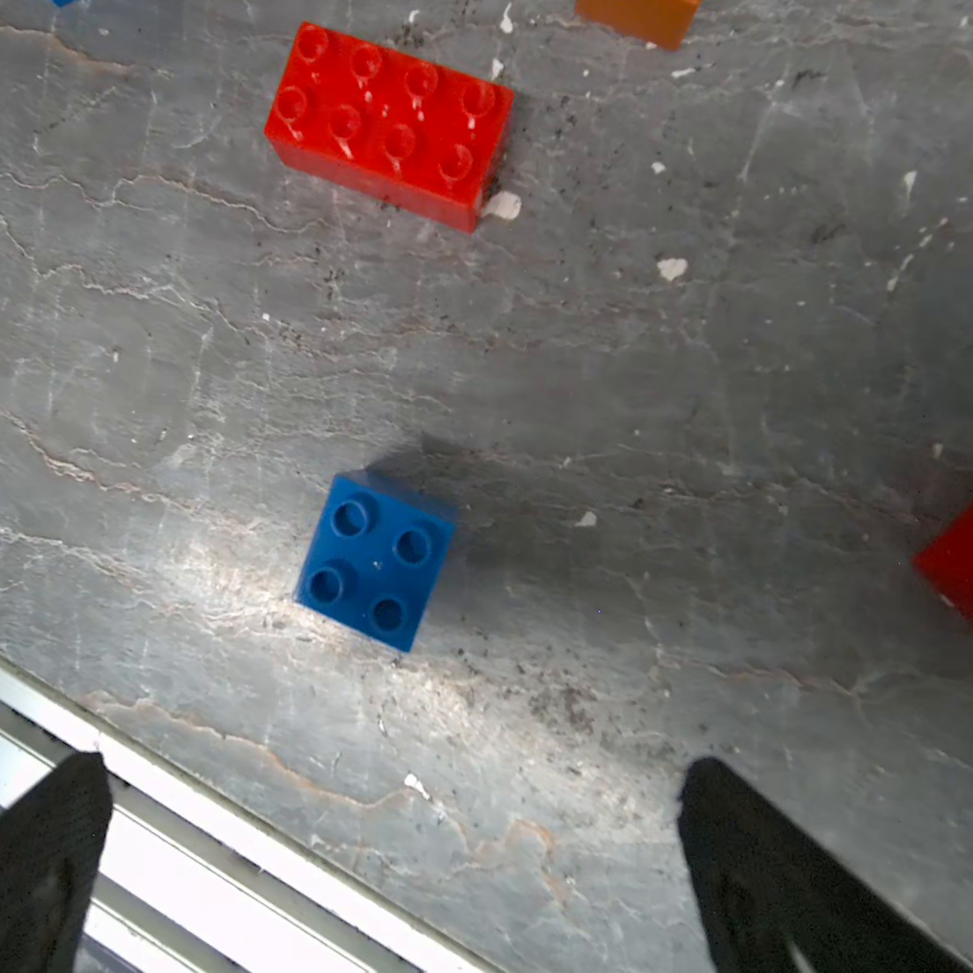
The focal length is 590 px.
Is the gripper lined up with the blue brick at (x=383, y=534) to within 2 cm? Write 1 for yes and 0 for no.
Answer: 1
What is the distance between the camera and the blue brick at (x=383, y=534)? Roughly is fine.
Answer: Roughly 14 cm.
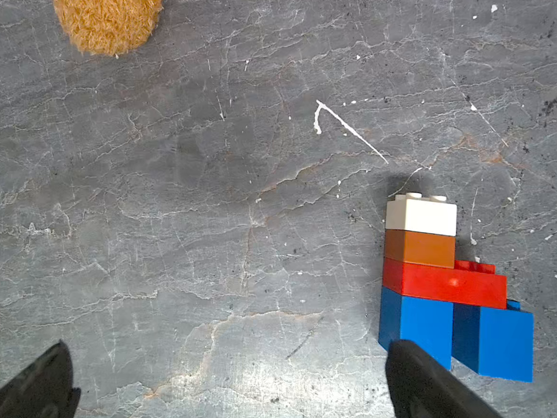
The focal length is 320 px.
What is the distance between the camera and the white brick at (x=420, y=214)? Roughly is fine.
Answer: Roughly 21 cm.
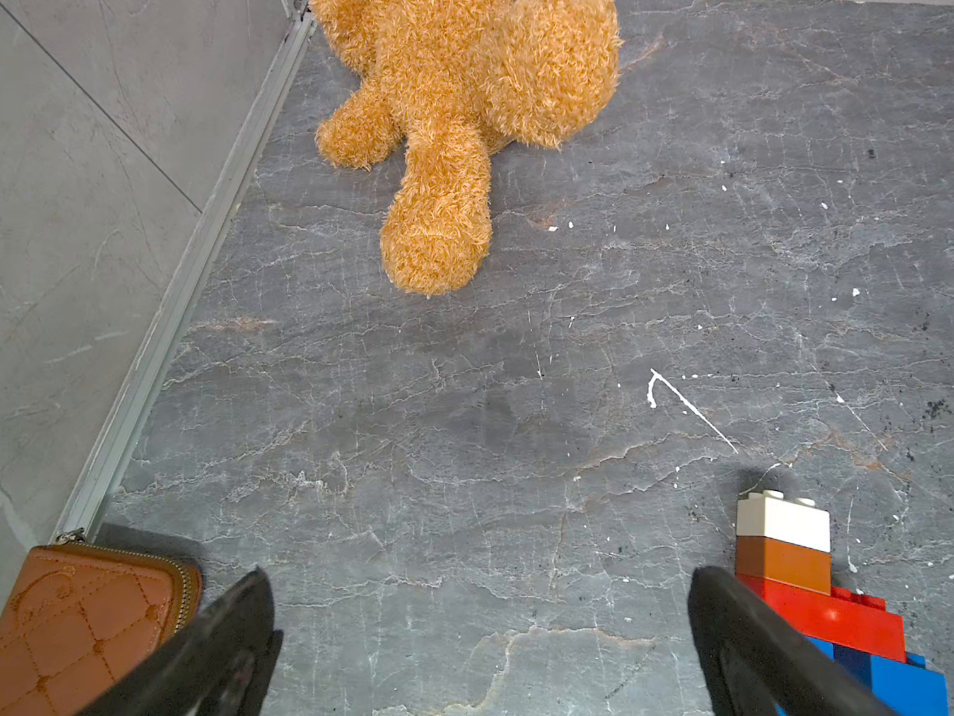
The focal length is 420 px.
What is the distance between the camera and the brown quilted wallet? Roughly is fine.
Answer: Roughly 23 cm.
